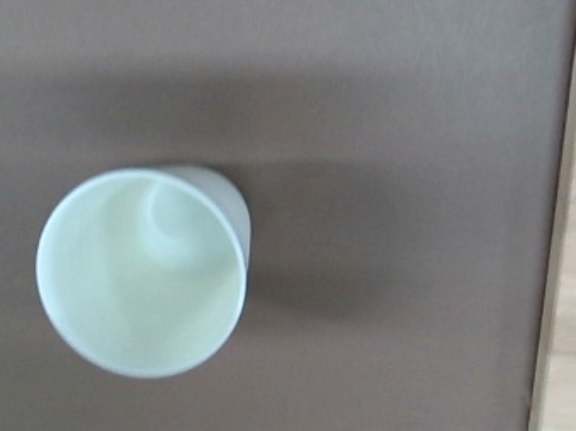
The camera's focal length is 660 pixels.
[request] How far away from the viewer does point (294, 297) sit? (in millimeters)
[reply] about 312mm
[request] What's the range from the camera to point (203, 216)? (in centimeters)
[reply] about 30.6cm
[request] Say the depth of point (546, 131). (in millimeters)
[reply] about 285mm
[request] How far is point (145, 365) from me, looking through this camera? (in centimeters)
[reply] about 23.9cm
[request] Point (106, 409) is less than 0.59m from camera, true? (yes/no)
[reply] yes
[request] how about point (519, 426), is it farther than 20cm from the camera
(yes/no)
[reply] yes
